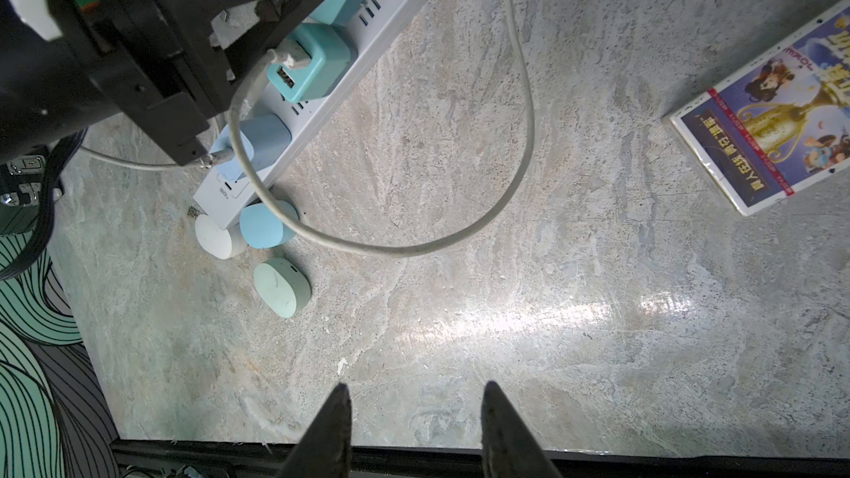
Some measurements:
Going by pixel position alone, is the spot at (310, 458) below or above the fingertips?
below
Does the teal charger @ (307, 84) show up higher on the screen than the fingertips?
yes
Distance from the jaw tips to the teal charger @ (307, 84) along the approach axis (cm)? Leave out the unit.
17.2
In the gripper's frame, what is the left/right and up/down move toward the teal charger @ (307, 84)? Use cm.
7.0 to the left, then 6.2 up
